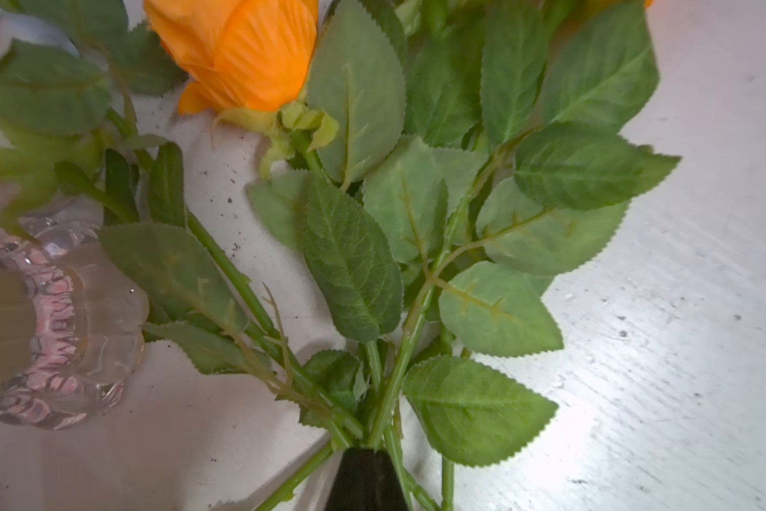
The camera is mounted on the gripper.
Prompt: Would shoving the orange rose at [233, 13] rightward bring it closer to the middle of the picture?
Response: Yes.

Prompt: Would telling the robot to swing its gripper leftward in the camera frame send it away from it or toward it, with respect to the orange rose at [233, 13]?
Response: Toward it.

